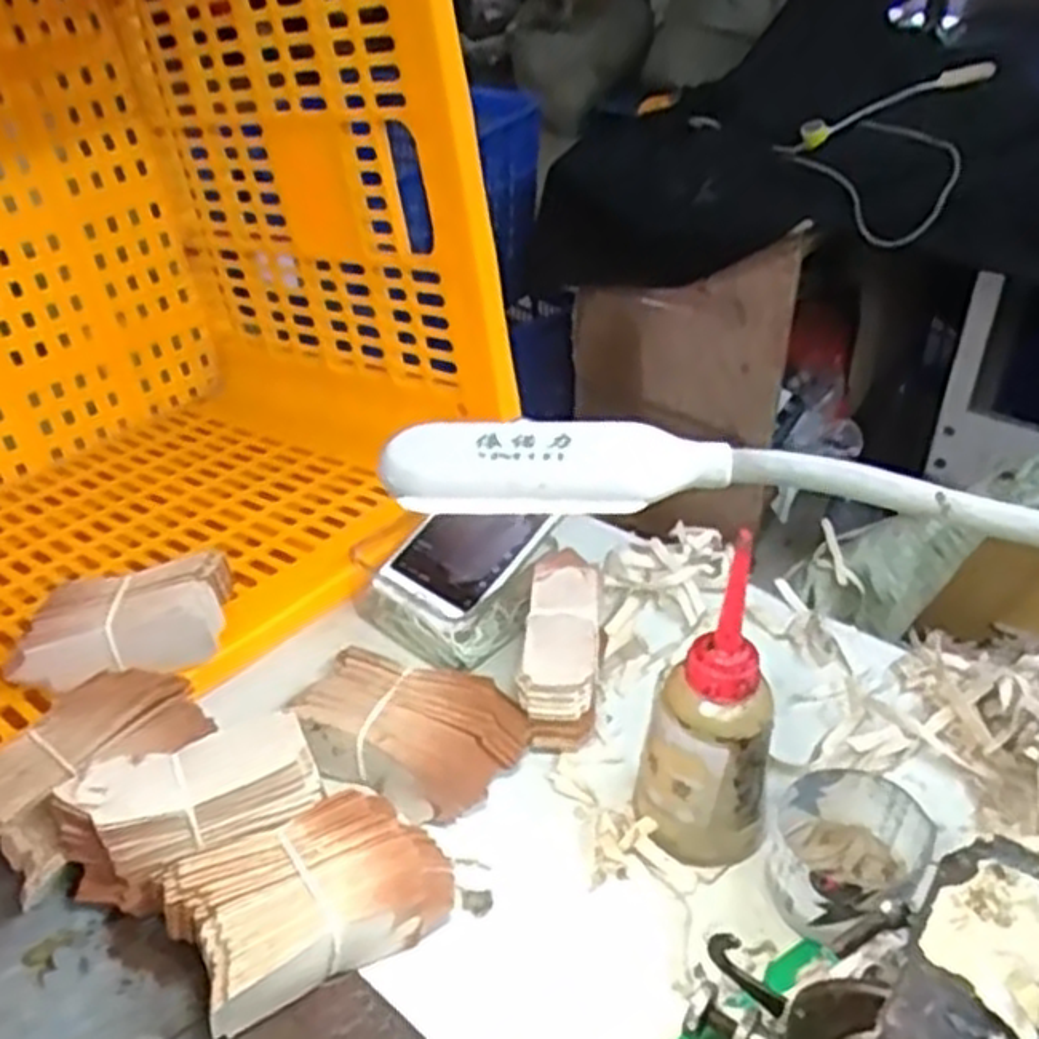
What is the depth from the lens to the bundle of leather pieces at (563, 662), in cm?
59.2
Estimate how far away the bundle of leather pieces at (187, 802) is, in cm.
48.6
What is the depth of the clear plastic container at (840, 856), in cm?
49.1
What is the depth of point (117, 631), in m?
0.575
